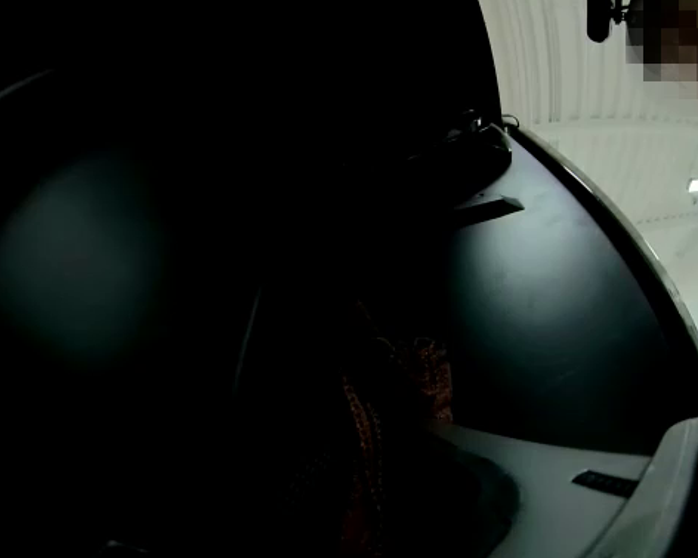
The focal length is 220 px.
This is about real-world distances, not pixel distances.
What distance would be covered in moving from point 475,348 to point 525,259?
7.4 cm

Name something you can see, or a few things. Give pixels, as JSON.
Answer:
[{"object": "reddish patterned cloth", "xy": [398, 388]}]

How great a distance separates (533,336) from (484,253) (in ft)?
0.224

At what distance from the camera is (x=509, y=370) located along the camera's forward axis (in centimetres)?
9.9

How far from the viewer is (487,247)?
0.479 feet

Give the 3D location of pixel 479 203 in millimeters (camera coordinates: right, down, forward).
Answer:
(111, -67, 169)

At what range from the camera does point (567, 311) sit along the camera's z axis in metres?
0.096

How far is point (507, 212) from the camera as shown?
15.3cm

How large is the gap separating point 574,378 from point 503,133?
0.228 meters

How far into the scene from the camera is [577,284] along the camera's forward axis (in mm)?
100

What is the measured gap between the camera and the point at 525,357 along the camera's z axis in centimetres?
9.8

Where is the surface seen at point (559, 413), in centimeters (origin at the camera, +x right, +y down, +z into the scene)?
(10.6, 6.7, 7.2)

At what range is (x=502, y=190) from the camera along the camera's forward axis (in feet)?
0.551

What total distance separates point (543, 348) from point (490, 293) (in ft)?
0.156

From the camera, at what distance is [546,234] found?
12.9 cm
